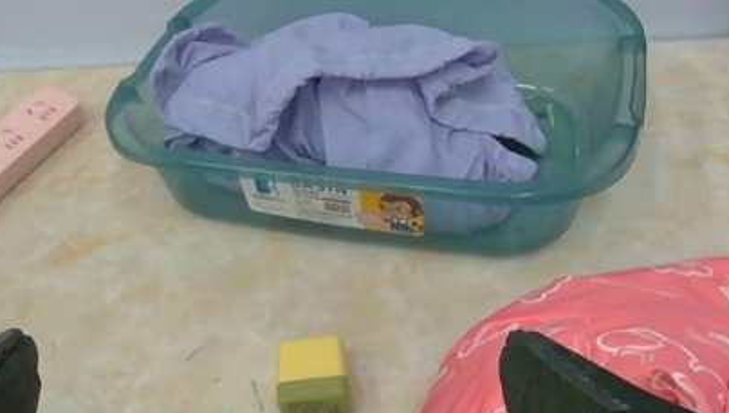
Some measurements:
Query: Can you tell how far the point at (296, 219) is from the camera? Use millimeters. Roughly is fine. Write numbers in words.
Result: five hundred forty millimetres
Query: Can you tell how far the point at (625, 150) is from the camera? Use millimeters. Roughly is fine. Write numbers in words.
Result: four hundred seventy-six millimetres
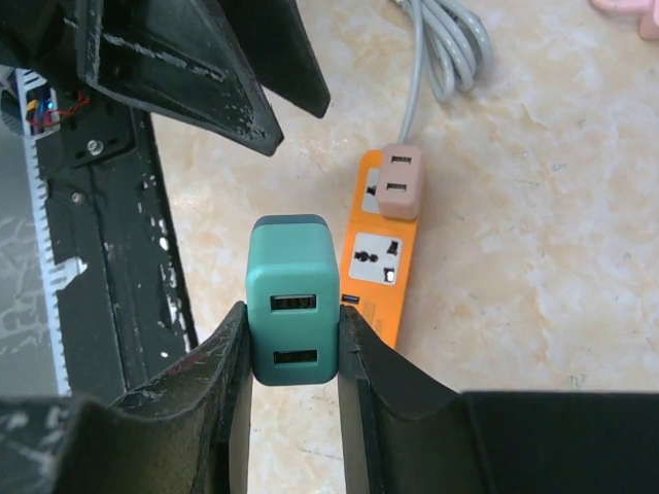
Query: Can you tell how far the point at (2, 118) is from the camera? Use millimeters. Roughly is fine. Write numbers in words.
Result: four hundred forty millimetres
Query: Can you tell how far the point at (341, 207) is from the camera? Use millimeters. Roughly is fine. Write numbers in words.
Result: three hundred sixty-two millimetres
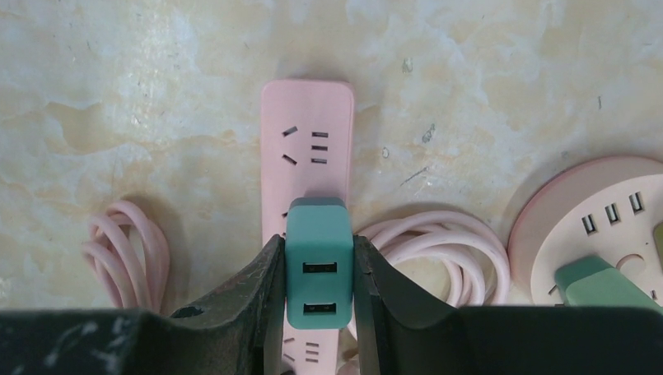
Query: Can you tell how far the point at (245, 38) is from the camera? Use millimeters. Roughly is fine. Write numbers in words.
Result: one hundred seventy-six millimetres
Query: Can you tell how far the point at (193, 88) is from the camera? Use millimeters. Roughly is fine. Write numbers in words.
Result: one hundred eighty-six millimetres
